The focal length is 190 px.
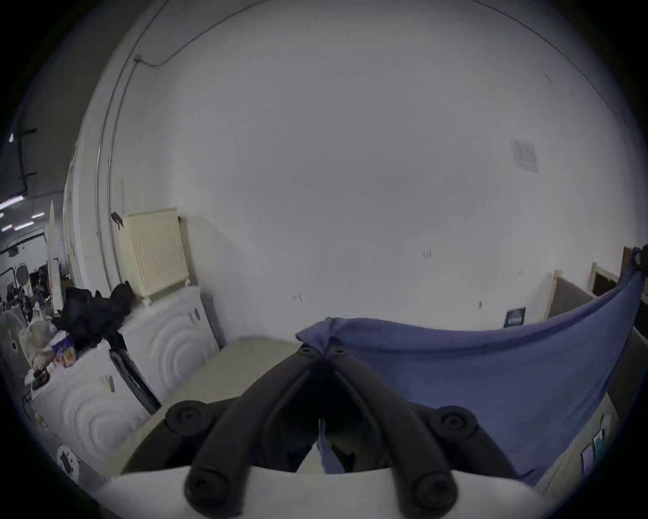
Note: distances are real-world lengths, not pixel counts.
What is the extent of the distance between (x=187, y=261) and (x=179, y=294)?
327 millimetres

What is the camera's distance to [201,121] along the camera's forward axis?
848 mm

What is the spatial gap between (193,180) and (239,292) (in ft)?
2.54

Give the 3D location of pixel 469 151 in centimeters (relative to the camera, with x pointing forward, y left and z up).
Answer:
(62.3, -67.0, 50.3)

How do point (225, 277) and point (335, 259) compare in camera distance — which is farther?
point (225, 277)

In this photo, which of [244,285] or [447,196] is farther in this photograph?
[244,285]

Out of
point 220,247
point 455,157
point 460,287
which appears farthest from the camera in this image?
point 220,247

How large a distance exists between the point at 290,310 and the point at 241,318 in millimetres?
364

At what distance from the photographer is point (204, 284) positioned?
3.670ft

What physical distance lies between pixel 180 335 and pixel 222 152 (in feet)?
3.39

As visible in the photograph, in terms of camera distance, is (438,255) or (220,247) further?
(220,247)

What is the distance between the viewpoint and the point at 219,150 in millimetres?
877

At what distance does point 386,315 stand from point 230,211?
989mm

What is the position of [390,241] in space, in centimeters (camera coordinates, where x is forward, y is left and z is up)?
(81.6, -29.2, 8.3)

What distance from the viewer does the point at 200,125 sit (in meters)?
0.86

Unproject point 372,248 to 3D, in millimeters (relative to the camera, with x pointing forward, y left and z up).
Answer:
(840, -217, 52)

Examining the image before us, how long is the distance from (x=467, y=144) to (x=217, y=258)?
4.848 feet

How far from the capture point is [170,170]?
0.98 metres

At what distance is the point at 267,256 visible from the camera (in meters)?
0.96

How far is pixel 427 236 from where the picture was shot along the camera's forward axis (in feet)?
2.53

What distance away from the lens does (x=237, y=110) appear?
2.599ft

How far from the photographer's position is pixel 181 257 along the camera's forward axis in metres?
0.98

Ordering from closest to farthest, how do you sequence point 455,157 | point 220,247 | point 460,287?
point 455,157 < point 460,287 < point 220,247
